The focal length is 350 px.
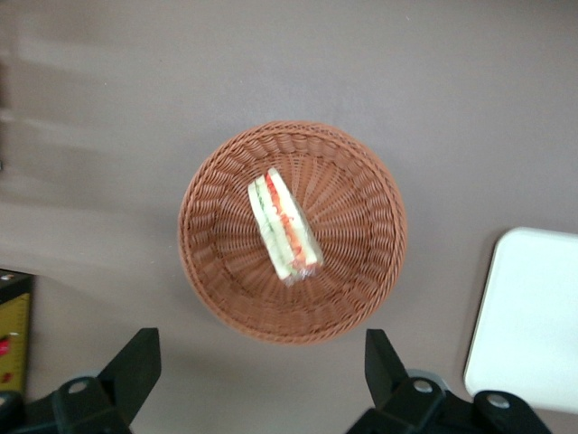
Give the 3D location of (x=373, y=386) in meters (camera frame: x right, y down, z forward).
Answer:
(0.031, 0.063, 0.133)

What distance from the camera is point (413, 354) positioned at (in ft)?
1.750

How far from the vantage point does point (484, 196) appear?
0.495 m

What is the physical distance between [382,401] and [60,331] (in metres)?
0.576

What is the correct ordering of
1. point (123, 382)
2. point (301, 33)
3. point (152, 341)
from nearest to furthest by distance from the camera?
point (123, 382) → point (152, 341) → point (301, 33)

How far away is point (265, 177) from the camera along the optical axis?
1.503ft

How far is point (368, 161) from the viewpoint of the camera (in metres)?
0.430

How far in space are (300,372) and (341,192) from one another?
284mm

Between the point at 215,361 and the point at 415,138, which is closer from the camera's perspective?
the point at 415,138

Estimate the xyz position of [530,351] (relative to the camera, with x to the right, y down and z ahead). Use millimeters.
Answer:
(363, 196, 528)

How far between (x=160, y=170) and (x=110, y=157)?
2.84 inches

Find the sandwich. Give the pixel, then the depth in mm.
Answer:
(284,226), 402 mm

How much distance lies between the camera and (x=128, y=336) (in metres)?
0.533

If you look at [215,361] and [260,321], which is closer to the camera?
[260,321]

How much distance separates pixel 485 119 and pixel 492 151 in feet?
0.147

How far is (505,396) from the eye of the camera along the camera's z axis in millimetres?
95

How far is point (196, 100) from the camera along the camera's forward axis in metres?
0.479

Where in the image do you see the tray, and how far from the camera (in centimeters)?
[528, 317], 52.0 centimeters

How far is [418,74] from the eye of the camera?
471 mm

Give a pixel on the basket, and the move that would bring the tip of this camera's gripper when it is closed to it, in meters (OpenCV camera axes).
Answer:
[361,270], offset (0.111, 0.017, 0.331)
